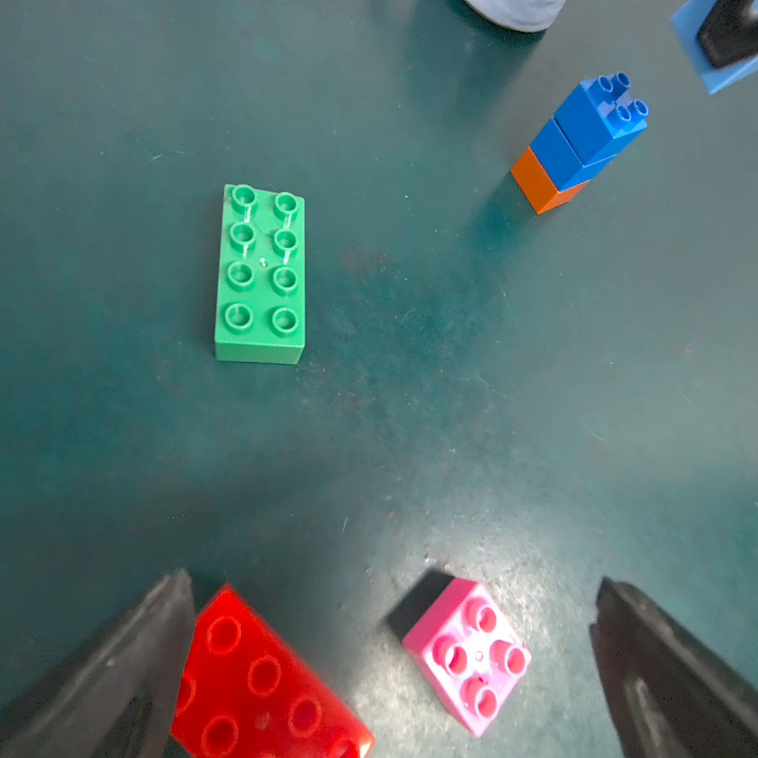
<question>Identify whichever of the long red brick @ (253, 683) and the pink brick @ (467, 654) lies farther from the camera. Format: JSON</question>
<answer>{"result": "pink brick"}</answer>
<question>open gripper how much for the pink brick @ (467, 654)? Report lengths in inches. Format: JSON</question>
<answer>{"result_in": 1.3}</answer>
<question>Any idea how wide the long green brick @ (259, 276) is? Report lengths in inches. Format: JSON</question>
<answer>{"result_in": 1.2}</answer>
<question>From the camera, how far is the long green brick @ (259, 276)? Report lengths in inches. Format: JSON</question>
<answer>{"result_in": 6.2}</answer>
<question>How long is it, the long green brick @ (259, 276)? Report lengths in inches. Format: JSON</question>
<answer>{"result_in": 2.6}</answer>
